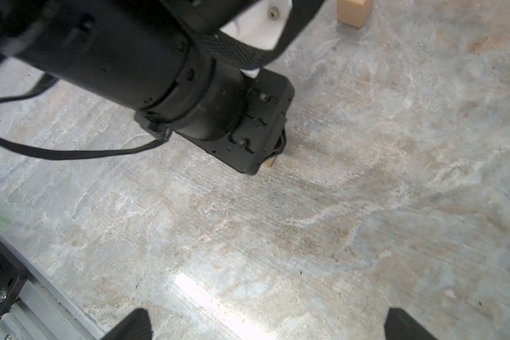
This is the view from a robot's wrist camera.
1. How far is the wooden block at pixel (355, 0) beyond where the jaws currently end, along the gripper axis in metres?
0.244 meters more.
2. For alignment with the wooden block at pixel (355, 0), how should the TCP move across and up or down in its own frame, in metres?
You'd move 0.083 meters right and 0.129 meters up.
